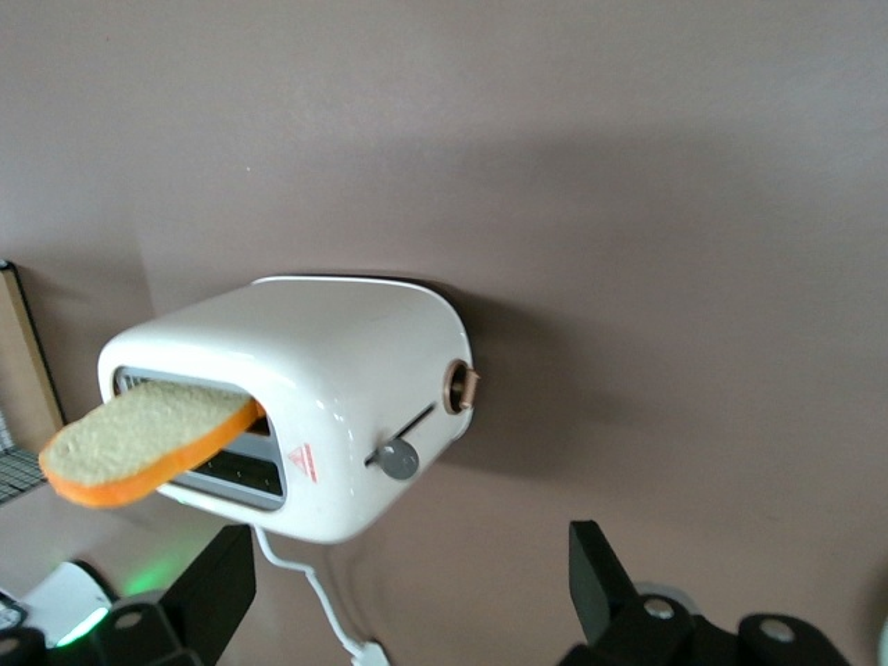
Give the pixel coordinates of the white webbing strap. Not in frame.
Does the toaster at pixel column 347, row 375 lie left or right of the jaws? left
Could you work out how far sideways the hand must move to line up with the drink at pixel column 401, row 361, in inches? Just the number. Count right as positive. Not in the image.
